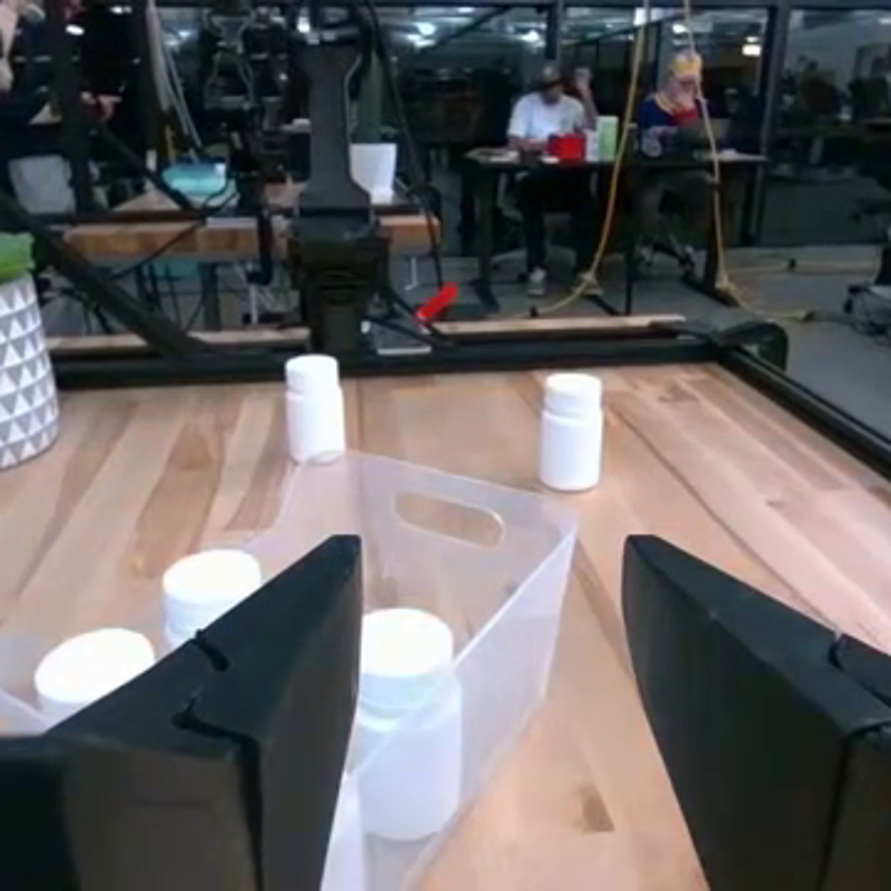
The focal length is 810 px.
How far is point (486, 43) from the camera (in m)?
3.788
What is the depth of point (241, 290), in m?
1.672
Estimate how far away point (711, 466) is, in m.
0.566
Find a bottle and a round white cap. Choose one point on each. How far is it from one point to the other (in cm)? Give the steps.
Bottle: at (572, 394), depth ≈ 50.8 cm
Round white cap: at (216, 577), depth ≈ 29.7 cm
Offset in the image plane ≈ 18.7 cm
Depth offset = 50.8 - 29.7 = 21.1 cm
Distance = √(offset in the image plane² + depth offset²) = √(18.7² + 21.1²) = 28.2 cm
